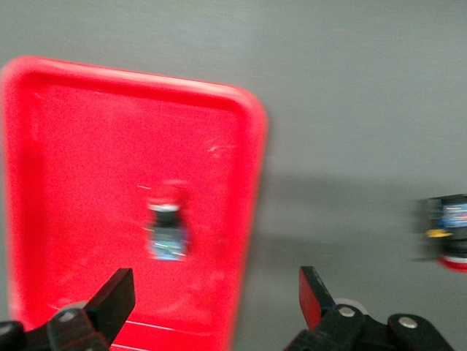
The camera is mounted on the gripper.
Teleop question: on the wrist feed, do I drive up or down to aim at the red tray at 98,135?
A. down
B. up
B. up
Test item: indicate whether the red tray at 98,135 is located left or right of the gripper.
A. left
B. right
A. left
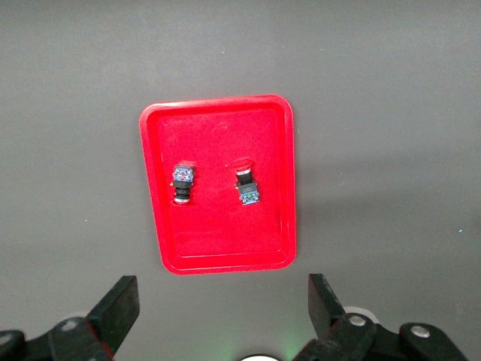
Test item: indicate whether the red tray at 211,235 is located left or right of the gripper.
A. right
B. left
B. left
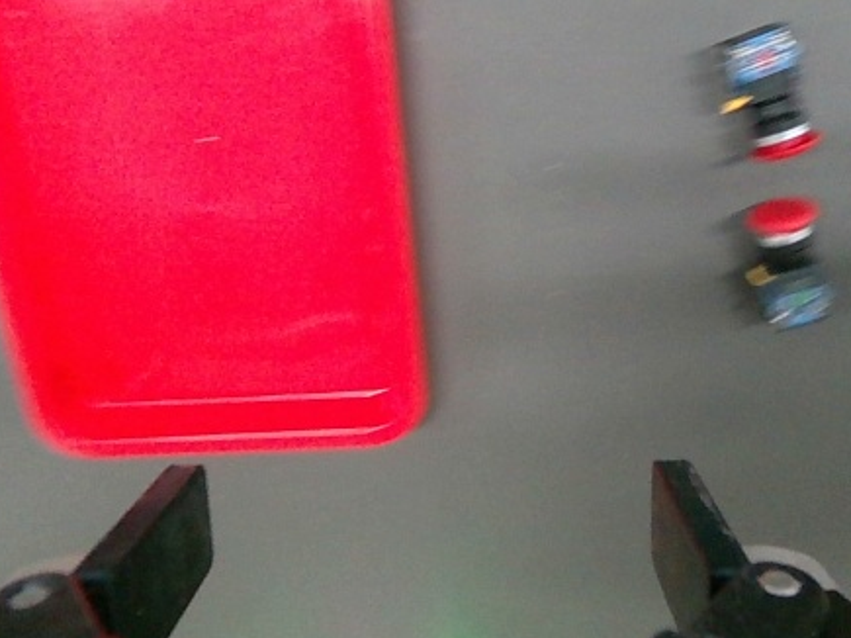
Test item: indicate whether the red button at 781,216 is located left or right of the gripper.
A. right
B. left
A. right
